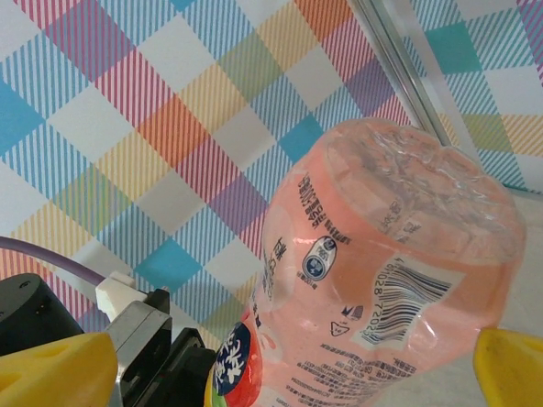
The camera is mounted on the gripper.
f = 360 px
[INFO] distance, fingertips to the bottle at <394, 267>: 0.03 m
